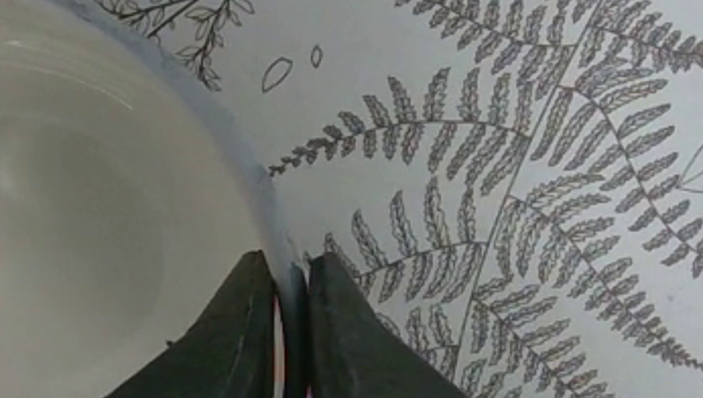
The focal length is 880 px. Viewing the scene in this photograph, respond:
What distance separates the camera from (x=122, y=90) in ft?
0.529

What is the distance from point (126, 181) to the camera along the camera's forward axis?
0.173 m

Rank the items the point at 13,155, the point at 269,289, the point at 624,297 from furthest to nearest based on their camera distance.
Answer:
the point at 624,297
the point at 13,155
the point at 269,289

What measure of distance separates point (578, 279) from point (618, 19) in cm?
5.5

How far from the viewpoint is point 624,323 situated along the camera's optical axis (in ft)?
0.633

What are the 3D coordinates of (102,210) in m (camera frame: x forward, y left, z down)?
(0.176, 0.051, 0.002)

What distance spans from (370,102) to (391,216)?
2.5cm

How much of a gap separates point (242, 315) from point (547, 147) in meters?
0.095

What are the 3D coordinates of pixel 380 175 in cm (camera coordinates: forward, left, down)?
(18.7, -0.6, -0.5)

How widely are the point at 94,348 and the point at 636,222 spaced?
0.386 feet

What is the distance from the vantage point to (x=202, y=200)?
172 mm

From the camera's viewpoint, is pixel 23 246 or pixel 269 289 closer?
pixel 269 289

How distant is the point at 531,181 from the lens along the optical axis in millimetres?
185

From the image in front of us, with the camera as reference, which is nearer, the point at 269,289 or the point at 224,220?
the point at 269,289

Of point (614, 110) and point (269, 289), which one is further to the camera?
point (614, 110)

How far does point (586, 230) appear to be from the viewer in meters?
0.187

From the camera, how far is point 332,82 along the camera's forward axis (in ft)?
0.597

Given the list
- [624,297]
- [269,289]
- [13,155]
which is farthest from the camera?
[624,297]

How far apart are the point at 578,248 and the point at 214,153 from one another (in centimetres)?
7.9

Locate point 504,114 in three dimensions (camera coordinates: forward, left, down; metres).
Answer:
(0.182, -0.031, -0.017)

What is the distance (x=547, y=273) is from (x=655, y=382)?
0.035 m

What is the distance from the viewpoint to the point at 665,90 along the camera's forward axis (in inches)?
7.02

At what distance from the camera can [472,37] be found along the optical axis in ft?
0.583
